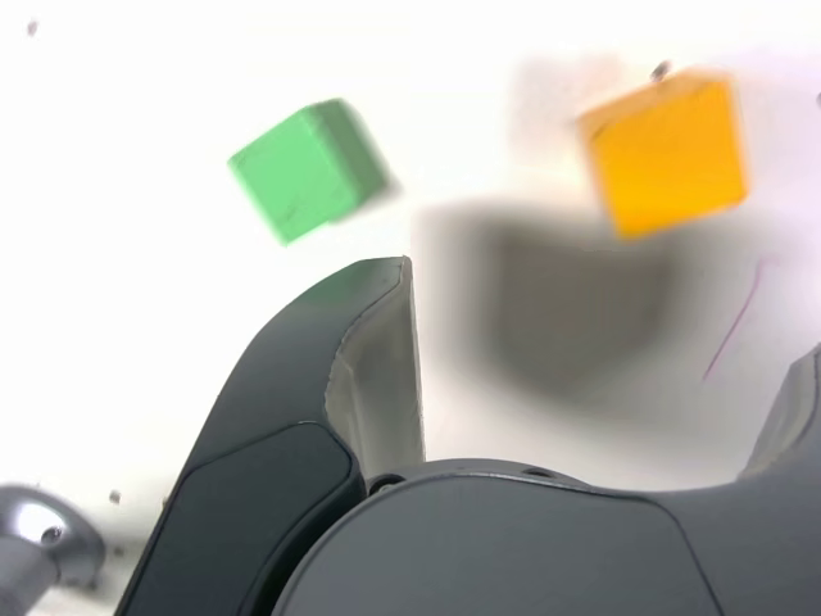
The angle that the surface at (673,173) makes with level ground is 1 deg.
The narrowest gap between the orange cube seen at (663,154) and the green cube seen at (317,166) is 77 millimeters.
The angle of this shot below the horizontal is 61 deg.
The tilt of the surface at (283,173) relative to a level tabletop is 2 deg.
